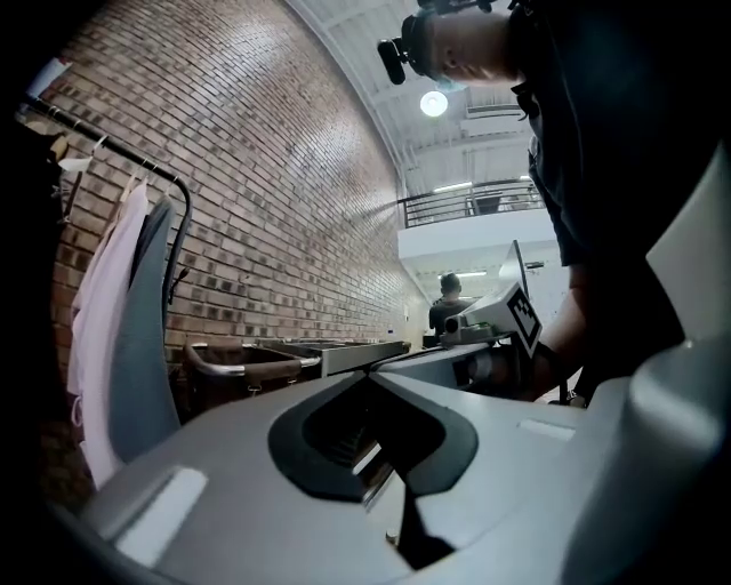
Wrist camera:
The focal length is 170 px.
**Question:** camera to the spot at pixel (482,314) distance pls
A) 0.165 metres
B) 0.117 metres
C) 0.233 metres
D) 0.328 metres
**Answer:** A

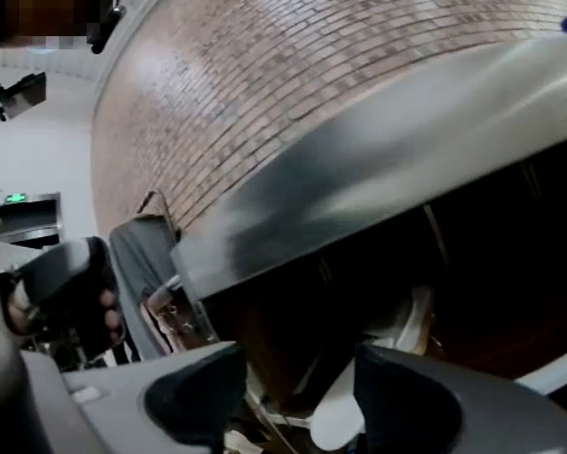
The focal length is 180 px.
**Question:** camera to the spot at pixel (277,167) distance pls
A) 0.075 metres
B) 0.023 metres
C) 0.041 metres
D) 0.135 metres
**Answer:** D

